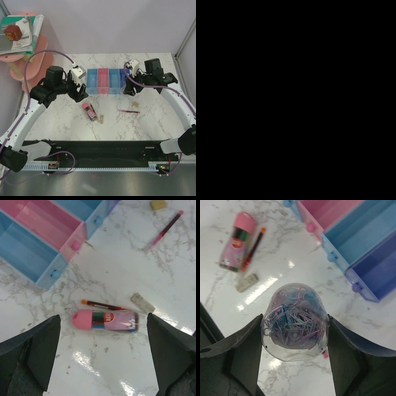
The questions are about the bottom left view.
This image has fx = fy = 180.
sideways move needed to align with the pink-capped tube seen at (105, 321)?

0.004 m right

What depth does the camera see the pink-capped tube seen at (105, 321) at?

0.357 m

